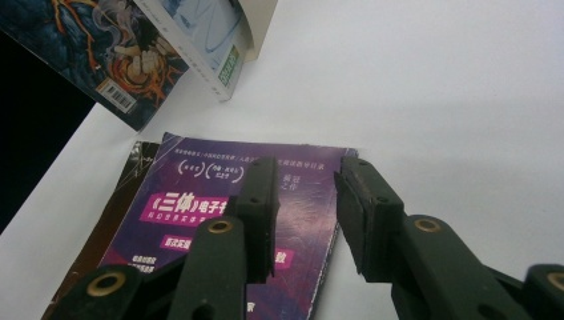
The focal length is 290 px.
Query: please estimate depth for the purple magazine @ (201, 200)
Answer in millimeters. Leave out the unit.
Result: 205
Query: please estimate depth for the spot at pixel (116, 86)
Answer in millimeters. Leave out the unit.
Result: 335
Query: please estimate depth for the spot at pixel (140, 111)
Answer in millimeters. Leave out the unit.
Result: 354
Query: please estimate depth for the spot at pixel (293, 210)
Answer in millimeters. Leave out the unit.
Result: 167
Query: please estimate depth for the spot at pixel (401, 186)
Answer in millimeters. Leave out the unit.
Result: 168
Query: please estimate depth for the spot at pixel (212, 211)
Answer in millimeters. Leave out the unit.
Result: 195
